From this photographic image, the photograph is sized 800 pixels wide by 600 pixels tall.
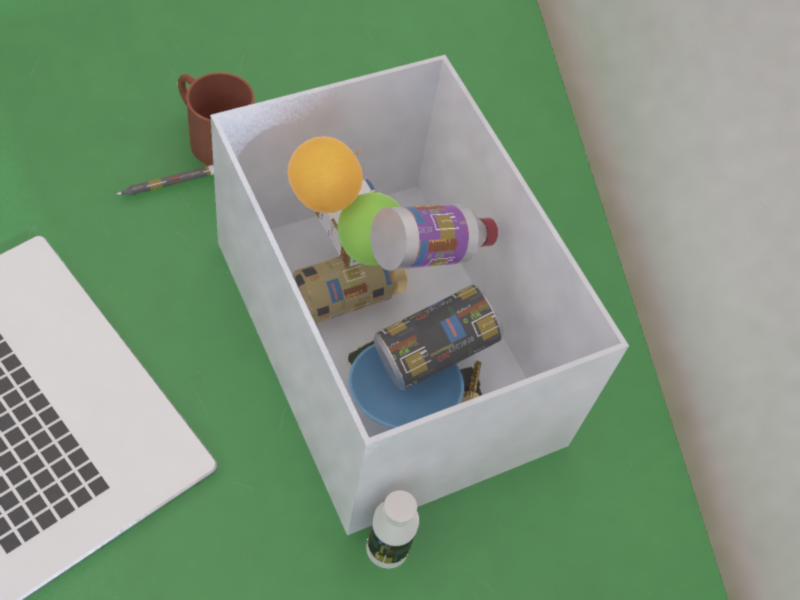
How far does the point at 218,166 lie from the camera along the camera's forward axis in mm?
1076

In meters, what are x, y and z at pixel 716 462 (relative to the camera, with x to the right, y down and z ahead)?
(0.343, 0.176, 1.136)

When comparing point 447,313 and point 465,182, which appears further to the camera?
point 465,182

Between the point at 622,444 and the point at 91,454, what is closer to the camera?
the point at 91,454

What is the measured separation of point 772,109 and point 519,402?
36.1 centimetres

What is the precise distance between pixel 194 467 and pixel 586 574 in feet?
1.344

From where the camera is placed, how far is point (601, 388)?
3.327 ft

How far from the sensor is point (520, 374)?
3.829 feet

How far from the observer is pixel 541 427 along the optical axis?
40.71 inches

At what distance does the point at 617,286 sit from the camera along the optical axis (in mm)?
1250

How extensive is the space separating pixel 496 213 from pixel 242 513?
1.327 feet

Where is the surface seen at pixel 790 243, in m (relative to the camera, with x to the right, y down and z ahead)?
(0.358, -0.052, 0.960)

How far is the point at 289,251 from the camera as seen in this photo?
121.9cm

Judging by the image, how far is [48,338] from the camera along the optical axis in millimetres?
1115

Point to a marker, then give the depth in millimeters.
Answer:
(168, 180), 1244 millimeters

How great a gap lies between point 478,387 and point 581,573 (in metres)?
0.221

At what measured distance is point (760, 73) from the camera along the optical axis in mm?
989

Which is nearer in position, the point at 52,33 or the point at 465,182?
the point at 465,182
